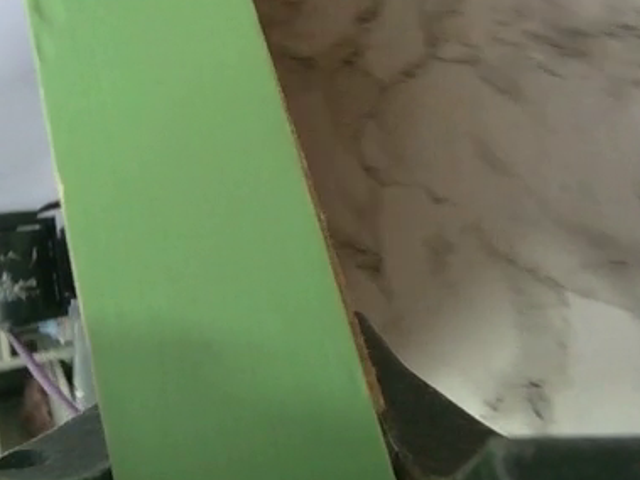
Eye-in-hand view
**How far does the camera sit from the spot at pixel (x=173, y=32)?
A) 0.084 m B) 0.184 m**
A) 0.084 m

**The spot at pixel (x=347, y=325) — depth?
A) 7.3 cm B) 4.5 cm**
A) 7.3 cm

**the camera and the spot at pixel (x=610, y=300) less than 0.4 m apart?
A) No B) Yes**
B) Yes

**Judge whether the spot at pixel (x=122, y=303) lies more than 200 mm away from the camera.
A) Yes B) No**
B) No

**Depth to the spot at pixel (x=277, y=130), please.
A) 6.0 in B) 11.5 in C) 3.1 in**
C) 3.1 in

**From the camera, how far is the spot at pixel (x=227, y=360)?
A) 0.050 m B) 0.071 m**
B) 0.071 m

